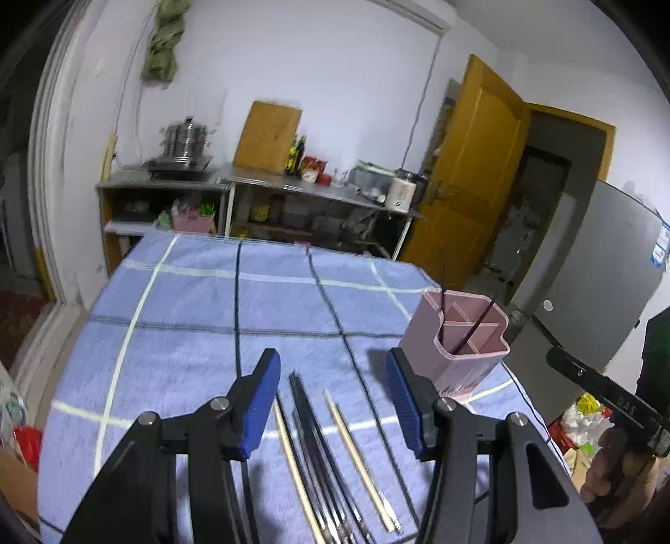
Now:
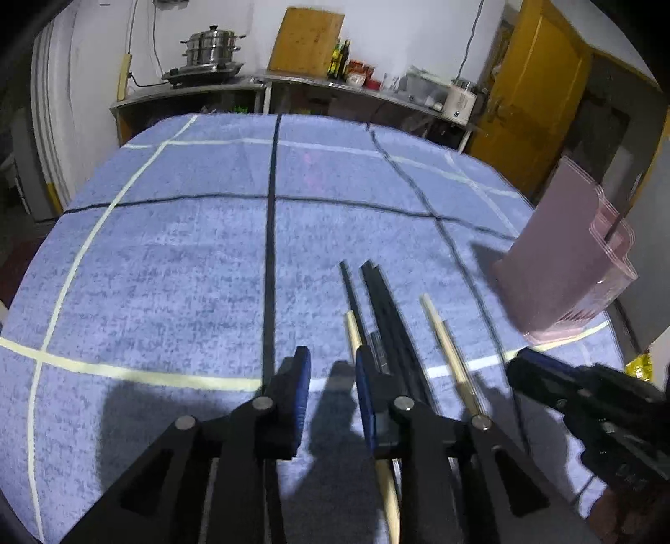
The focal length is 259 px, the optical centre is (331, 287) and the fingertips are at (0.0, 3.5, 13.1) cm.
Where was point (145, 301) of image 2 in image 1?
[173, 394]
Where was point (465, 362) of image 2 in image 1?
[348, 425]
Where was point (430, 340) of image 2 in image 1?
[326, 414]
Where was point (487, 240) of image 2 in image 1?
[385, 343]
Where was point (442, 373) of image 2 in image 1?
[332, 431]
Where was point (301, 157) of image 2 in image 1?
[255, 291]
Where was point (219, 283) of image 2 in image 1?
[214, 386]
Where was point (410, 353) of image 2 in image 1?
[313, 421]
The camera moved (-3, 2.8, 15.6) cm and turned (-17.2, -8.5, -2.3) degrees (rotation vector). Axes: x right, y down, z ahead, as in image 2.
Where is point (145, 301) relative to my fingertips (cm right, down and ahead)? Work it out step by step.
Match in image 1: (173, 394)
Lens distortion: too large to triangulate
Depth by eye ~ 12.8 cm
Right of the camera ~ -11.4 cm
Down from the camera ~ 0.8 cm
Offset = (right, down, depth) - fingertips = (-11.4, 0.8, 12.8) - (0.0, 3.5, 13.1) = (-11.4, -2.7, -0.3) cm
Between the fingers? no
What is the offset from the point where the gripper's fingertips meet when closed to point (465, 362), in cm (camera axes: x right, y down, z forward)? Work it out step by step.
Match in image 1: (348, 425)
Lens distortion: too large to triangulate
Depth by eye ~ 15.0 cm
Right of the camera ~ 8.9 cm
Down from the camera ~ 5.0 cm
Offset = (right, down, depth) - fingertips = (8.9, 5.0, 15.0) - (0.0, 3.5, 13.1) = (8.9, 1.5, 1.9) cm
Between the fingers? no
